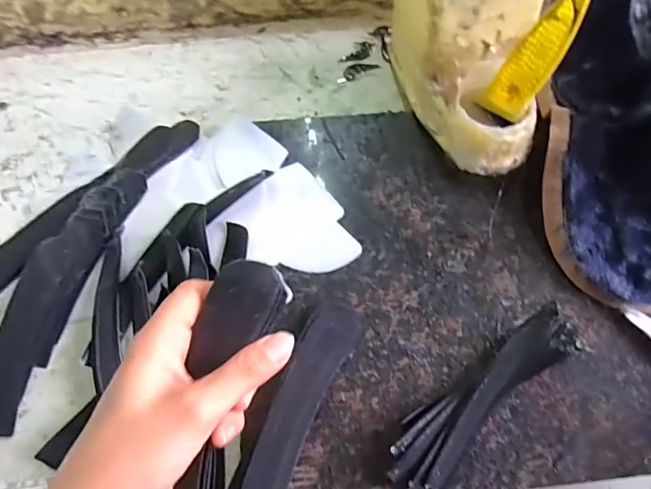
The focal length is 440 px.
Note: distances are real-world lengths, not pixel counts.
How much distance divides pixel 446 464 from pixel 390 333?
0.364 ft

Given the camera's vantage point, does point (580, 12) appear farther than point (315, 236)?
No

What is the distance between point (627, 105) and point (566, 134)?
0.07 m

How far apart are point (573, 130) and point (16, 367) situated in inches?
20.36

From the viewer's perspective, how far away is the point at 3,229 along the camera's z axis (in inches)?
17.97

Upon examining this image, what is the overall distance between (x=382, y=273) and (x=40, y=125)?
15.15 inches

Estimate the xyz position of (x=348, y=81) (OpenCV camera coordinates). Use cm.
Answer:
(2.9, -17.4, 50.6)

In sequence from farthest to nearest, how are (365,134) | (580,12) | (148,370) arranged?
1. (365,134)
2. (580,12)
3. (148,370)

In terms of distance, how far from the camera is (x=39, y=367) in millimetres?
394

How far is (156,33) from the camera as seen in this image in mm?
548

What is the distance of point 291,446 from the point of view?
0.32 m

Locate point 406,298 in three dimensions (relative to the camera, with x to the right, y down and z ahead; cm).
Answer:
(7.2, 4.8, 37.3)

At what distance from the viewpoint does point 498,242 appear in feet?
1.27

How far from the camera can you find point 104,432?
0.20m

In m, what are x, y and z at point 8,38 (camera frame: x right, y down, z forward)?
(-0.337, -0.217, 0.552)

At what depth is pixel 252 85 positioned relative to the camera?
51.2 centimetres

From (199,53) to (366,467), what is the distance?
0.46 metres

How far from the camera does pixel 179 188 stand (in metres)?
0.44

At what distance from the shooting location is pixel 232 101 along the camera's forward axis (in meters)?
0.50

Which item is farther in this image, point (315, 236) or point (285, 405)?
point (315, 236)

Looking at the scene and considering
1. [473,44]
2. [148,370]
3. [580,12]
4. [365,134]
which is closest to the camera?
[148,370]

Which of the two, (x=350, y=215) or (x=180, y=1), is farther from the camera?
(x=180, y=1)

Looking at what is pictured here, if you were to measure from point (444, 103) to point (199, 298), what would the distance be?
27.4cm
